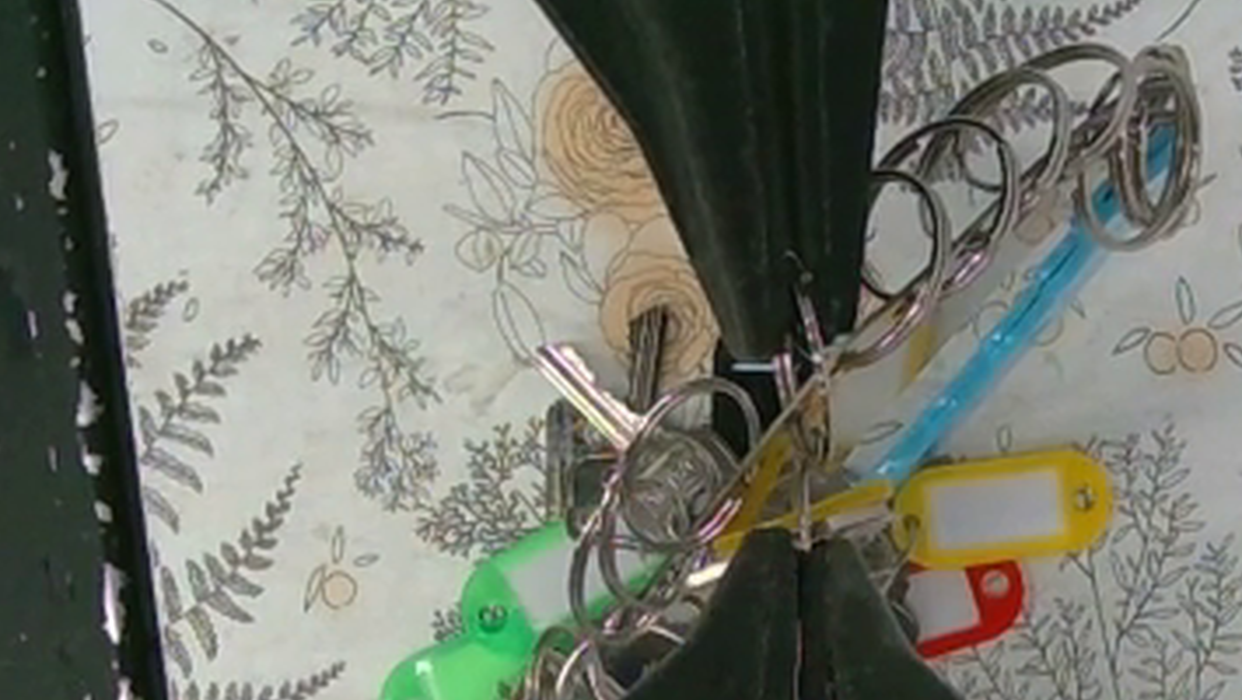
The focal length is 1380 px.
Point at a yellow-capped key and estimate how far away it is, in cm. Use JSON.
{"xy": [974, 512], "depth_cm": 29.4}
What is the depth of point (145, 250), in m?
0.290
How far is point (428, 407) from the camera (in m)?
0.292
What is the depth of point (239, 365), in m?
0.290
